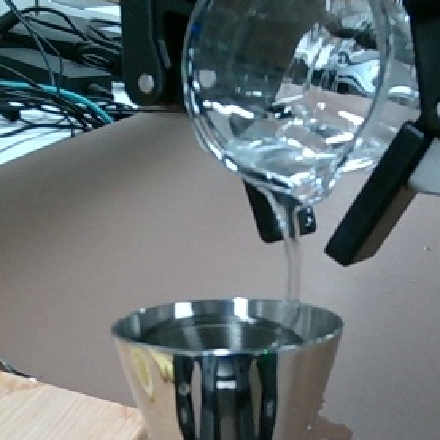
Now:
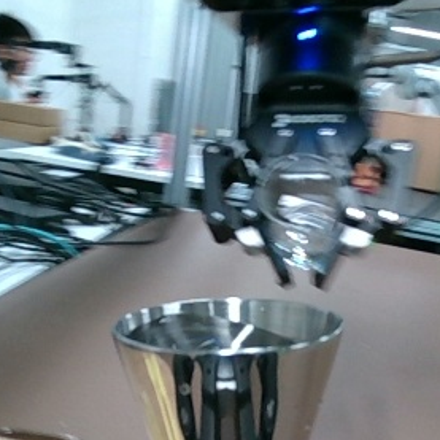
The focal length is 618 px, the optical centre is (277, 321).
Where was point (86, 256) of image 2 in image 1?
[114, 126]
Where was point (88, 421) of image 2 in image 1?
[30, 328]
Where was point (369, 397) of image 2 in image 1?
[408, 320]
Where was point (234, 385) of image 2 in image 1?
moved
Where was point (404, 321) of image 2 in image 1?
out of view
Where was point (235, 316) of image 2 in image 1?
moved
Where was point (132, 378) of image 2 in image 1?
moved
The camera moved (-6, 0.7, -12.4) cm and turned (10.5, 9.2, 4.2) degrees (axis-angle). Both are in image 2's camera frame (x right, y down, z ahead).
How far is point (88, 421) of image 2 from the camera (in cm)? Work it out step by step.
In image 1: (30, 328)
Lens distortion: small
With the camera's turn undone = (30, 328) rotated by (-10.5, -9.2, -4.2) degrees = (-96, 473)
Disparity in x = -96 − 88 = -184 px
Pixels from centre = -96 − 277 = -373 px
Depth = (focal length × move right − pixels from centre × move ahead) / disparity = (618 × (-6) − (-373) × (-12.4)) / (-184) = (-3708 − 4625.2) / (-184) = -8333.2 / (-184) = 45.3 cm
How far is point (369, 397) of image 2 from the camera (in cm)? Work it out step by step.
In image 1: (408, 320)
Lens distortion: small
With the camera's turn undone = (408, 320) rotated by (-10.5, -9.2, -4.2) degrees = (312, 427)
Disparity in x = 312 − 369 = -57 px
Pixels from centre = 312 − 277 = 35 px
Depth = (focal length × move right − pixels from centre × move ahead) / disparity = (618 × (-6) − 35 × (-12.4)) / (-57) = (-3708 − (-434)) / (-57) = -3274 / (-57) = 57.4 cm
